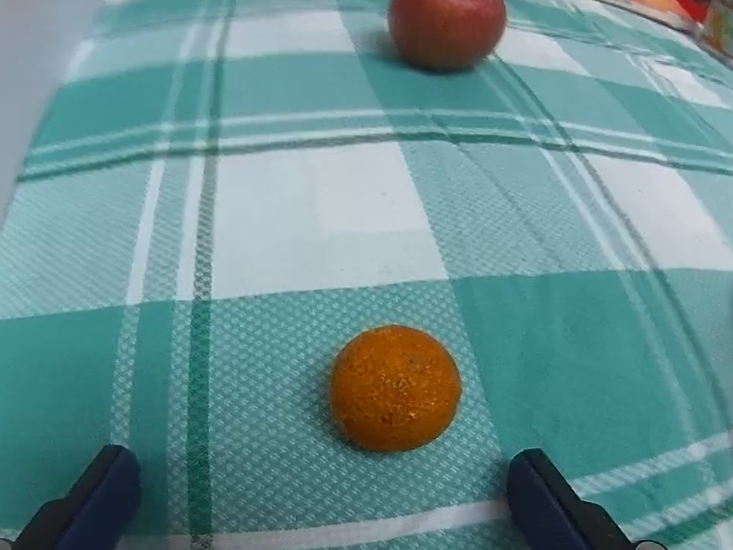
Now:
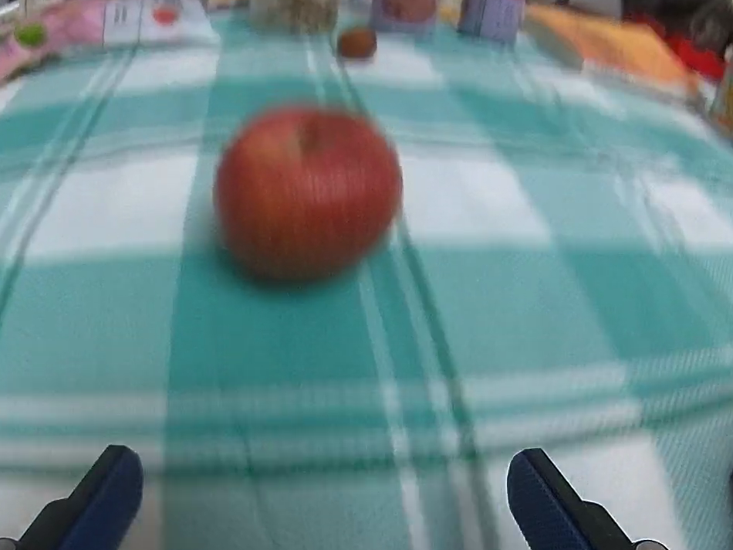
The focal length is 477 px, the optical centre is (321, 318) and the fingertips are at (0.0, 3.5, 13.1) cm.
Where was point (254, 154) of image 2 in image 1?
out of view
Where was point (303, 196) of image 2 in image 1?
[461, 4]
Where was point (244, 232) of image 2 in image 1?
[423, 22]
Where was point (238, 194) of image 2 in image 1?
[420, 2]
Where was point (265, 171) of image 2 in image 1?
out of view
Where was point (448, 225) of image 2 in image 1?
[523, 59]
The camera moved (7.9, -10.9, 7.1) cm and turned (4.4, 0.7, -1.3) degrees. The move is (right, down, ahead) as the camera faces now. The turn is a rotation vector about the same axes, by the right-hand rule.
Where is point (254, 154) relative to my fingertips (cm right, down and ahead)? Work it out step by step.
Match in image 1: out of view, so can't triangulate
Estimated depth ≈ 14.9 cm
Right of the camera ≈ -2.2 cm
Down from the camera ≈ -5.4 cm
From the fingertips = (right, down, depth) - fingertips = (-2.2, -5.4, 14.9) - (0.0, 3.5, 13.1) = (-2.2, -8.9, 1.8) cm
Would the fingertips close on that exact spot? no
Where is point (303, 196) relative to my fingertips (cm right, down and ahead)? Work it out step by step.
Match in image 1: (461, 4)
Lens distortion: too large to triangulate
Estimated depth ≈ 14.6 cm
Right of the camera = (x - centre x) · depth / focal length = (303 - 321) · 14.6 / 477 = -0.6 cm
Down from the camera = (y - centre y) · depth / focal length = (196 - 318) · 14.6 / 477 = -3.7 cm
From the fingertips = (right, down, depth) - fingertips = (-0.6, -3.7, 14.6) - (0.0, 3.5, 13.1) = (-0.6, -7.2, 1.5) cm
Would the fingertips close on that exact spot? no
